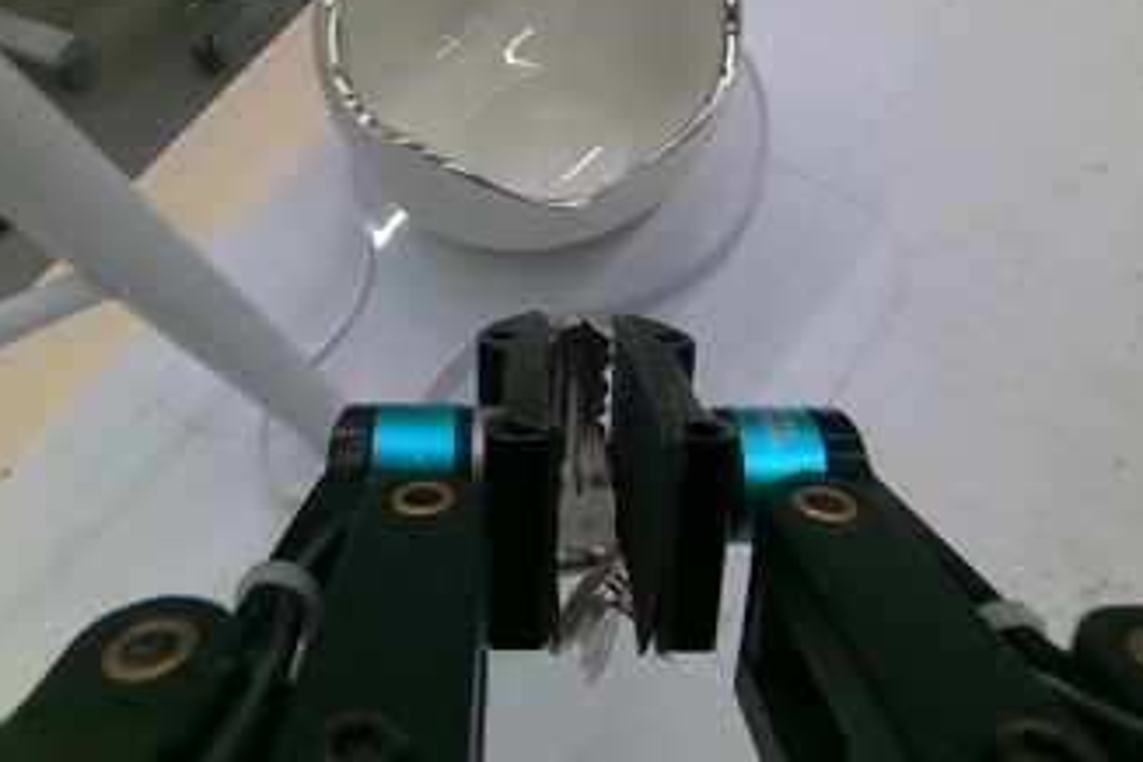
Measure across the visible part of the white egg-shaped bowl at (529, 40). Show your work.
True span ≈ 12.1 cm
Opposite edges: (323, 87), (728, 87)
Span in the image = 728 - 323 = 405 px
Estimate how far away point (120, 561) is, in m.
0.27
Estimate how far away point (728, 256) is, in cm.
28.4
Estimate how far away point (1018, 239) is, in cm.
26.9
